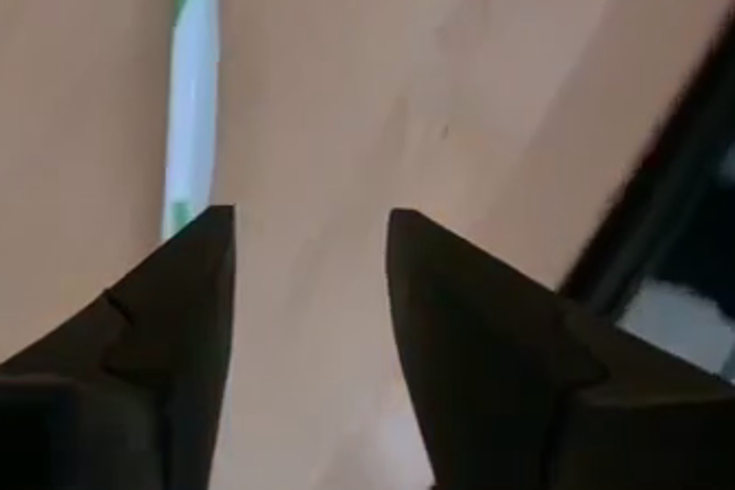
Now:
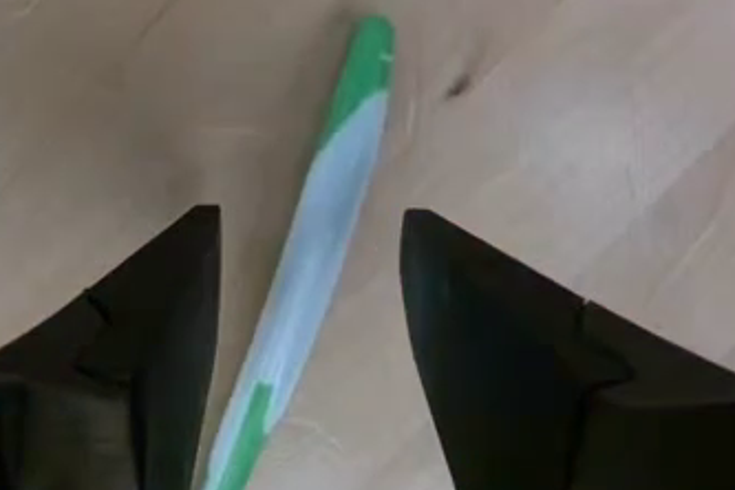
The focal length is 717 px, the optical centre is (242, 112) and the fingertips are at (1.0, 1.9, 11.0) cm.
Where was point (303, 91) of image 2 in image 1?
out of view
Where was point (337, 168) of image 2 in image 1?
[192, 34]
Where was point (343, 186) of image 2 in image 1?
[200, 45]
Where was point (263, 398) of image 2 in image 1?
[183, 208]
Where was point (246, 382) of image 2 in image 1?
[169, 202]
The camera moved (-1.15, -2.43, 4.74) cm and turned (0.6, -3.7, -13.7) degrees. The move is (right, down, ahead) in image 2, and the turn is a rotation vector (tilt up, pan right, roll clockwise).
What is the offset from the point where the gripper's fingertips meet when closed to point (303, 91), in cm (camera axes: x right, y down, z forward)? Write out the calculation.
In image 1: out of view, so can't triangulate
Depth ≈ 11.1 cm
Right of the camera = (x − centre x) × depth ÷ focal length = (303 − 242) × 11.1 ÷ 717 = 0.9 cm
Down from the camera = (y − centre y) × depth ÷ focal length = (91 − 112) × 11.1 ÷ 717 = -0.3 cm
Offset = (right, down, depth) − fingertips = (0.9, -0.3, 11.1) − (1.0, 1.9, 11.0) = (-0.1, -2.2, 0.1) cm
Is that point where the fingertips would close? no
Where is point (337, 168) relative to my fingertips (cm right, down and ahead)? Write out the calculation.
In image 1: (192, 34)
Lens distortion: small
With the camera's turn undone = (192, 34) rotated by (-0.6, 3.7, 13.7) degrees = (257, 38)
Disparity in y = 38 − 168 = -130 px
Pixels from centre = 38 − 112 = -74 px
Depth = (focal length × move down − pixels from centre × move ahead) ÷ disparity = (717 × (-2.43) − (-74) × 4.74) ÷ (-130) = (-1742.31 − (-350.76)) ÷ (-130) = -1391.55 ÷ (-130) = 10.7 cm
Right of the camera = (x − centre x) × depth ÷ focal length = (337 − 242) × 10.7 ÷ 717 = 1.4 cm
Down from the camera = (y − centre y) × depth ÷ focal length = (168 − 112) × 10.7 ÷ 717 = 0.8 cm
Offset = (right, down, depth) − fingertips = (1.4, 0.8, 10.7) − (1.0, 1.9, 11.0) = (0.4, -1.1, -0.3) cm
Is that point where the fingertips would close? maybe
